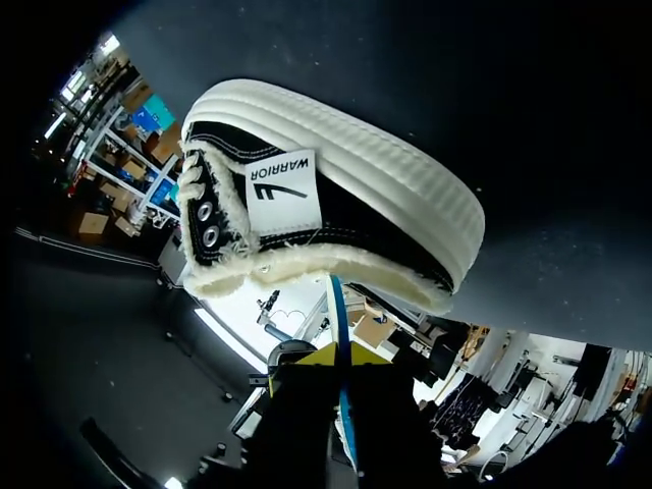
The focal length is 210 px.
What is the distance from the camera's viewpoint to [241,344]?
2862 mm

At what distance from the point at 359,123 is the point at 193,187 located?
0.335 feet

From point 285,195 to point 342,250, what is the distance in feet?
0.106

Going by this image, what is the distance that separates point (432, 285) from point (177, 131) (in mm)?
1798

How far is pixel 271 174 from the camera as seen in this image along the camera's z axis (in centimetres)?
8.2

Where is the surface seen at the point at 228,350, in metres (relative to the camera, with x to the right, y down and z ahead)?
(-1.711, 1.408, 2.766)

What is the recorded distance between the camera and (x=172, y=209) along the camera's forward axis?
7.912 feet

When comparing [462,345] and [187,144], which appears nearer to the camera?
[187,144]

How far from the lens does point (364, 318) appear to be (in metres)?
1.743

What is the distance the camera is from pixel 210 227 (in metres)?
0.094

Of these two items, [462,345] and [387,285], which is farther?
[462,345]

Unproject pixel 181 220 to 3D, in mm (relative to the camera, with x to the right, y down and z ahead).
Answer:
(-95, -24, 102)

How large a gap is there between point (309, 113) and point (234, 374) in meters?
3.586

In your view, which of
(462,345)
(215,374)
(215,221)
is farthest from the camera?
(215,374)

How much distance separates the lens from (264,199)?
85 millimetres

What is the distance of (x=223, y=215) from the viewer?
0.093 metres

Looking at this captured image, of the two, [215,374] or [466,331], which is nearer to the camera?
[466,331]

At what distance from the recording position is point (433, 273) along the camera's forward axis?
0.080m

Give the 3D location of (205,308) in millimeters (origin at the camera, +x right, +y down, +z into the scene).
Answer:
(-2191, 791, 2931)

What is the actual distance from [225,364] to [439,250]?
3.557m

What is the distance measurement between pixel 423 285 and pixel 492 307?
5.20 inches

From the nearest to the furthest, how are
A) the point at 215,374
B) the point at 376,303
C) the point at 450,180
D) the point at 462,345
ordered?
the point at 450,180 → the point at 376,303 → the point at 462,345 → the point at 215,374

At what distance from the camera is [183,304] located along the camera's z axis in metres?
2.713
